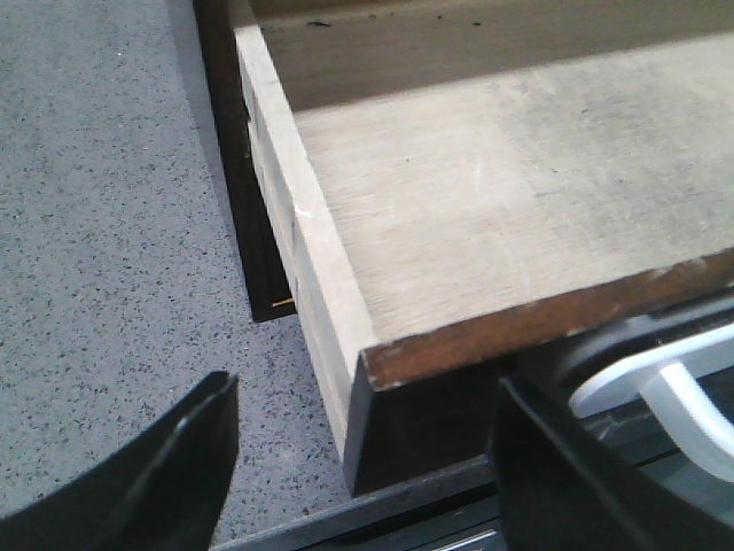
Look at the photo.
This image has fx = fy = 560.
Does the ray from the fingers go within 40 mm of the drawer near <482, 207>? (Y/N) N
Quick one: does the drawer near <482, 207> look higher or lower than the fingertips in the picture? higher
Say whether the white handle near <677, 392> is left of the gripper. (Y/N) N
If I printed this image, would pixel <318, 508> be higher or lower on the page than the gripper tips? lower
